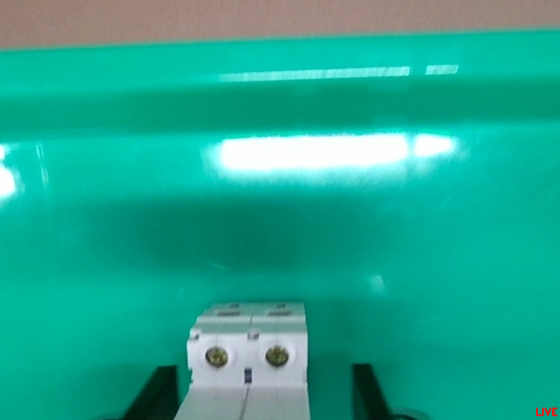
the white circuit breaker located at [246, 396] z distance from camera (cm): 12.0
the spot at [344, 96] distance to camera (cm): 13.9
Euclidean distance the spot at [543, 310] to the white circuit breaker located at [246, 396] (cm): 12.2
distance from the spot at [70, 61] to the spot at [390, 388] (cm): 16.1
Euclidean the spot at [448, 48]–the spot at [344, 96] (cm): 3.4
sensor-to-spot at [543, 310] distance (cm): 16.2
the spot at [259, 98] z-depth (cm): 14.0
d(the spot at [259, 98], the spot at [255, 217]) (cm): 4.6
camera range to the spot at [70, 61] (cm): 12.8
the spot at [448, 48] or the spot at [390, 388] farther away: spot at [390, 388]
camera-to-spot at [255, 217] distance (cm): 16.3
